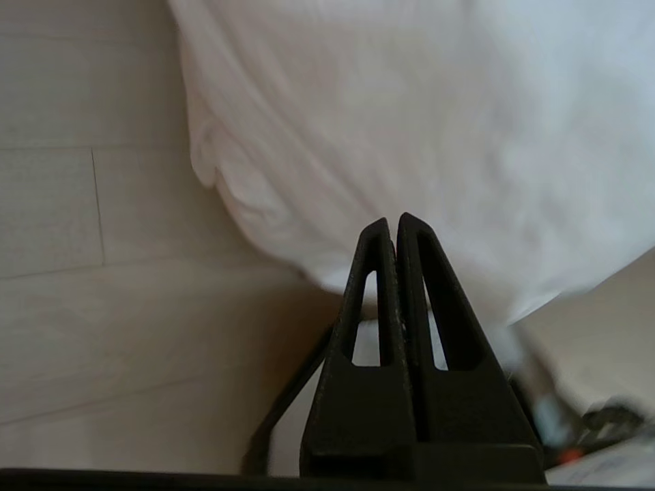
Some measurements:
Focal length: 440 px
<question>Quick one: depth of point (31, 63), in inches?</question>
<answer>Approx. 31.2 inches</answer>
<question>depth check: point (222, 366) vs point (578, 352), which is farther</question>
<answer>Point (578, 352)</answer>
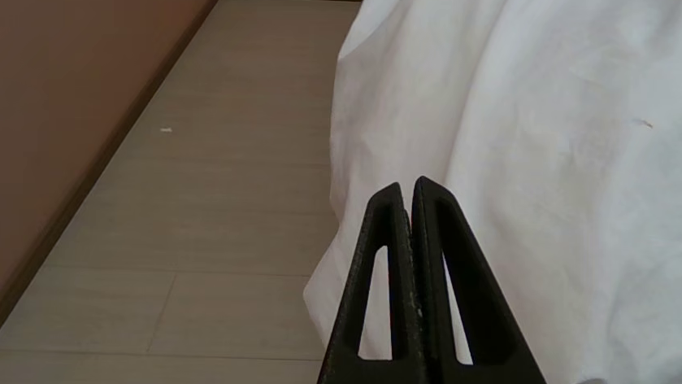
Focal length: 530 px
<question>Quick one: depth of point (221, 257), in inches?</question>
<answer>Approx. 45.1 inches</answer>
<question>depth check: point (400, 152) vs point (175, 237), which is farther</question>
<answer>Point (175, 237)</answer>
